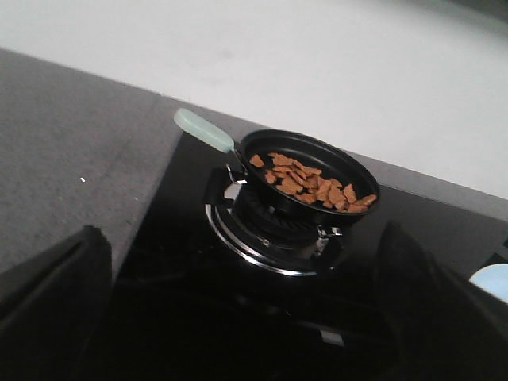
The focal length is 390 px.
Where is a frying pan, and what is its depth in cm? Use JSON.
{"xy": [313, 152], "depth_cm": 50.0}
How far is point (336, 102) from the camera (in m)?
0.678
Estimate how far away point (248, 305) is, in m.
0.357
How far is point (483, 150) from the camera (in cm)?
72.6
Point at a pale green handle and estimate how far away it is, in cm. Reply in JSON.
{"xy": [187, 121], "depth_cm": 35.8}
